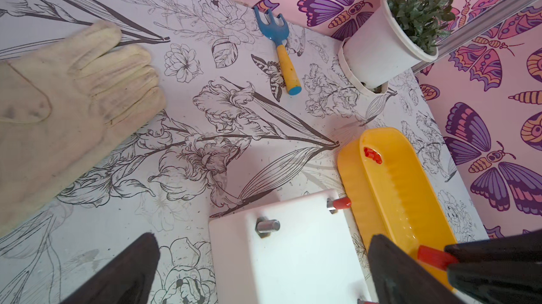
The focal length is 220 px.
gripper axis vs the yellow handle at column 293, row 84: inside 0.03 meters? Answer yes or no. No
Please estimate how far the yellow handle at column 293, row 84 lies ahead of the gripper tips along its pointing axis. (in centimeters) 31.5 centimeters
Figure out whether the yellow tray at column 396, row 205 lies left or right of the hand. Right
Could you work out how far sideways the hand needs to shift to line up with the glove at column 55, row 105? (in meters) 0.217 meters to the left
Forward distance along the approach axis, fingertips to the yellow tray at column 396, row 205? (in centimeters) 25.0 centimeters
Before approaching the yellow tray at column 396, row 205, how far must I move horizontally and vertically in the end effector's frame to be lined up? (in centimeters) 26.0 centimeters to the right; 23.9 centimeters down
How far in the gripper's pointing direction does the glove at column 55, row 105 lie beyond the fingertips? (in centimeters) 14.6 centimeters
